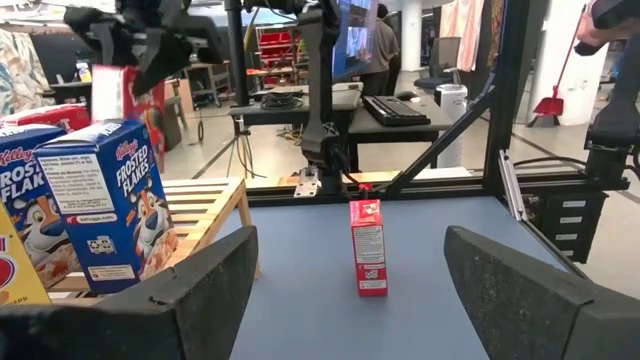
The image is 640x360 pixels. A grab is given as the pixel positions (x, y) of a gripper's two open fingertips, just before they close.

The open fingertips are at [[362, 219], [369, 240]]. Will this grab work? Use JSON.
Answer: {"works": false, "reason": "finger_hits_object"}

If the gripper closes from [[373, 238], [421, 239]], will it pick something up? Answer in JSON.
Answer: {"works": false, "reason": "finger_hits_object"}

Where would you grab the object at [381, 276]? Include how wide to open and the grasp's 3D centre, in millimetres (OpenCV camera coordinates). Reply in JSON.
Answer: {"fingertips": [[343, 232], [388, 230]], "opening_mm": 62, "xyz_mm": [60, 66, 445]}

